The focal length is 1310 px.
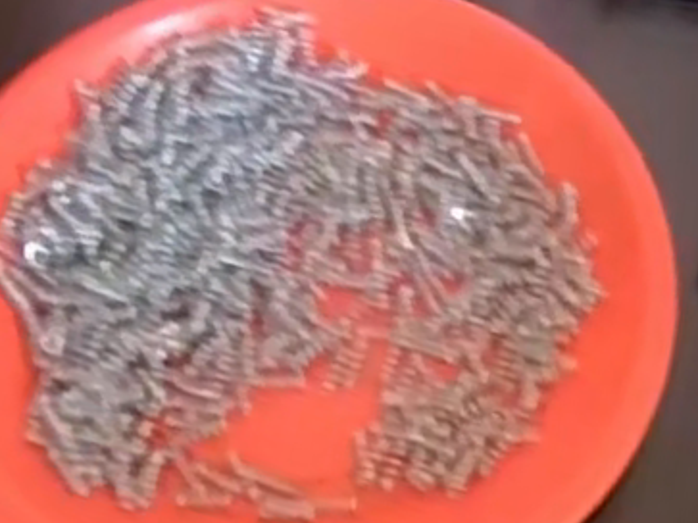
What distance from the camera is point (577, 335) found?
35.5cm

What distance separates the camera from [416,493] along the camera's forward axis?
0.342 metres

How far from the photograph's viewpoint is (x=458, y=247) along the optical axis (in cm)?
37.6

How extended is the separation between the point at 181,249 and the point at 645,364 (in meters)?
0.129

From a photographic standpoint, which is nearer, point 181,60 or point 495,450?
point 495,450

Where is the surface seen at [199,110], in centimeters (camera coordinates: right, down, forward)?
(-4.4, -4.4, 38.6)

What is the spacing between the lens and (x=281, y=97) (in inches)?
15.59

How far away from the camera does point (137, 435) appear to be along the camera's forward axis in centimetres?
35.1

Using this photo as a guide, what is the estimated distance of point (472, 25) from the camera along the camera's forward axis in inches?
15.48

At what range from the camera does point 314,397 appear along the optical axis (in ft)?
1.176

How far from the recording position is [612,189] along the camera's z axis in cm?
36.6

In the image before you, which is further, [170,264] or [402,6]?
[402,6]

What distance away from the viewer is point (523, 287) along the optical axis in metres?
0.368

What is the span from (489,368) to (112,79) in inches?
5.43

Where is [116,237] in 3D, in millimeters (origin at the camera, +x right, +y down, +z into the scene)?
(-63, -7, 366)

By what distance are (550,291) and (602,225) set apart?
0.077ft

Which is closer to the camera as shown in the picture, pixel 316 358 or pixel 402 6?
pixel 316 358

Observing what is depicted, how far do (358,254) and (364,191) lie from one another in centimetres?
2.0

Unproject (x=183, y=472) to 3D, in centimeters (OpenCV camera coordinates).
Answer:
(-4.2, 5.4, 34.8)

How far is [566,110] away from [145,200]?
0.401ft

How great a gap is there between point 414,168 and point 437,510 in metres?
0.102
